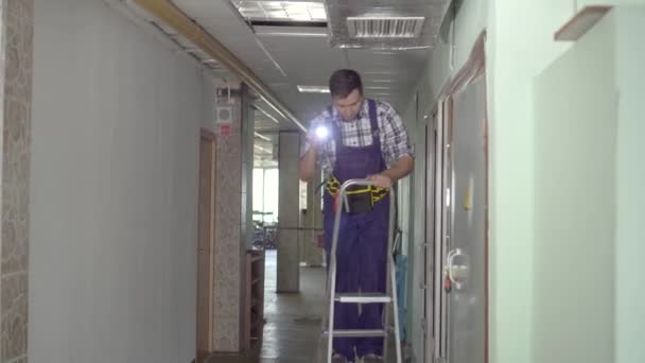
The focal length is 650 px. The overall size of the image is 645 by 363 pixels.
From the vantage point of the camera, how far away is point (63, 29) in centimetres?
313

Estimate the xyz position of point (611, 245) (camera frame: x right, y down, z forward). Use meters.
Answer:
(0.66, 0.15, 1.50)

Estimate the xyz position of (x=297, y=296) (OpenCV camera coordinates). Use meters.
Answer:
(-0.41, 1.88, 10.69)

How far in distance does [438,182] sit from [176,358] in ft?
8.93

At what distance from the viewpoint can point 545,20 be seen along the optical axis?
236 centimetres

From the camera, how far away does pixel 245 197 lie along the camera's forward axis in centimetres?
705

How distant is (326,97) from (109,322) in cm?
466

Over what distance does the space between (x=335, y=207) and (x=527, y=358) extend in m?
1.13

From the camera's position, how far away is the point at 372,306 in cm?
314

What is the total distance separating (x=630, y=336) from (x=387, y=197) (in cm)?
174

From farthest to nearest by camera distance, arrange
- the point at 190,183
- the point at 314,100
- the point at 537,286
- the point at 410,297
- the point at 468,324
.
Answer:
the point at 314,100 > the point at 410,297 > the point at 190,183 > the point at 468,324 > the point at 537,286

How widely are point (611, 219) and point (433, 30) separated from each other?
2.38 m

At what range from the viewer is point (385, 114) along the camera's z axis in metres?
3.14

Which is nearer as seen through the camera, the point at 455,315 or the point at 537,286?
the point at 537,286

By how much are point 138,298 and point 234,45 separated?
6.84 ft

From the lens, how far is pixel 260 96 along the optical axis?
7102 millimetres

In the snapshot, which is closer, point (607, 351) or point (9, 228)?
point (607, 351)

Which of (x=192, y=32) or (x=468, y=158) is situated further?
(x=192, y=32)

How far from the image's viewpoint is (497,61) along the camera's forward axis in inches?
93.6

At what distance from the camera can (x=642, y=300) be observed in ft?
4.73

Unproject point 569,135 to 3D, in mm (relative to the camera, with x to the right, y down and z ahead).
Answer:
(690, -129, 1831)

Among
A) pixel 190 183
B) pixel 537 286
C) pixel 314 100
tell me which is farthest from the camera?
pixel 314 100

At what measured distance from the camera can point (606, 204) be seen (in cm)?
153
